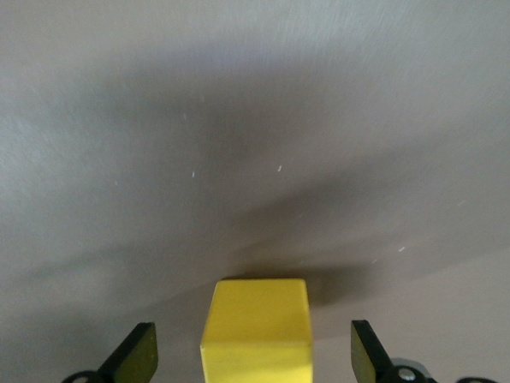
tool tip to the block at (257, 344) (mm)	15
